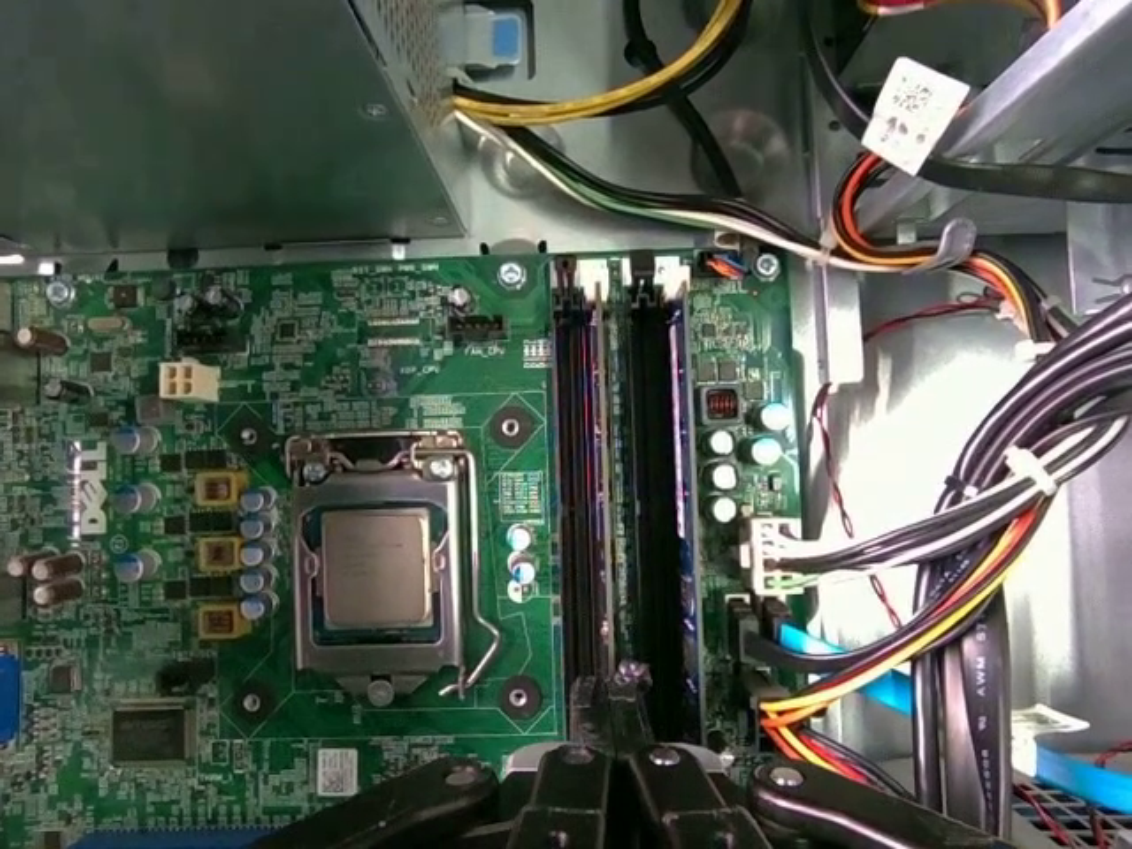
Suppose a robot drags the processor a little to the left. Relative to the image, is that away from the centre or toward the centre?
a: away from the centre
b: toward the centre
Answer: a
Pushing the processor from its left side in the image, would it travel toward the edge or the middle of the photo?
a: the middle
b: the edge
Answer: a
